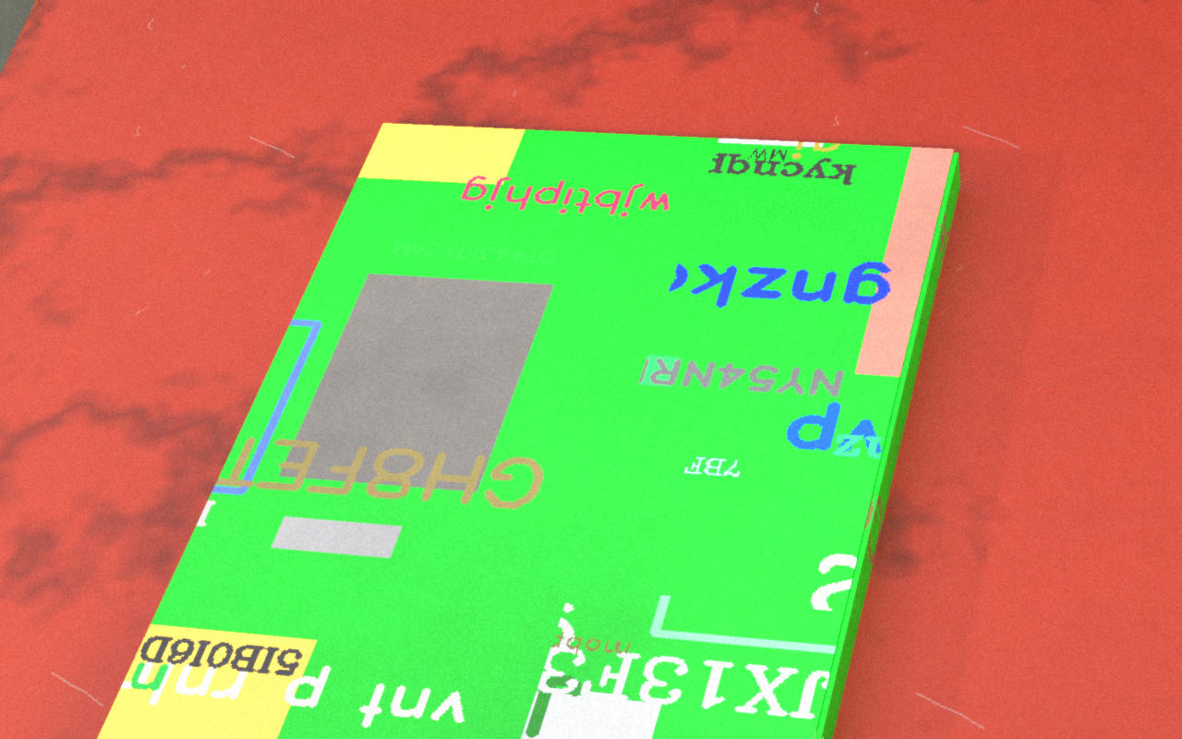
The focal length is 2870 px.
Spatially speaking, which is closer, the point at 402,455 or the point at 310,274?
the point at 402,455

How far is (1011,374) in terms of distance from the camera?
1.882 feet

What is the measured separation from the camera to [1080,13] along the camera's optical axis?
0.659m

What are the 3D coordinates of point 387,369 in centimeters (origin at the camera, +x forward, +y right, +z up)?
(58.5, -4.2, 0.0)

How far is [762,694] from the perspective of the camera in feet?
1.665

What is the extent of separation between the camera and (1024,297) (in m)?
0.590

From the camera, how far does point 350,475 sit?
563 mm

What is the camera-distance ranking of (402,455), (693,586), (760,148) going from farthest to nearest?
(760,148) → (402,455) → (693,586)

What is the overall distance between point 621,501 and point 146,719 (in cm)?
9.8

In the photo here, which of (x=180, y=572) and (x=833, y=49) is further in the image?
(x=833, y=49)

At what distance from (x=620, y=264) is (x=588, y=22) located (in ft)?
0.337

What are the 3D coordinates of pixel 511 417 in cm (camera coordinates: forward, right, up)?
(56.9, -1.6, -1.0)

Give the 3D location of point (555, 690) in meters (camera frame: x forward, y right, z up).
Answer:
(0.515, -0.006, -0.058)

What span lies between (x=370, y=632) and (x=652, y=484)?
0.062 meters

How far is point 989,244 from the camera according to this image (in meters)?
0.604

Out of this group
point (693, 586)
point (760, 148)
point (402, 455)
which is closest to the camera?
point (693, 586)

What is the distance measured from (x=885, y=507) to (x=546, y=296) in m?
0.090

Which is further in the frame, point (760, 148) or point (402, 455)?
point (760, 148)

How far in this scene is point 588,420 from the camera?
1.856ft

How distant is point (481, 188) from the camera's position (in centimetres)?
62.5

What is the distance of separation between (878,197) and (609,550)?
11.2 cm

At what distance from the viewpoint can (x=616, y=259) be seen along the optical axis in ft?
1.972

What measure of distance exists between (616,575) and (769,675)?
39 millimetres
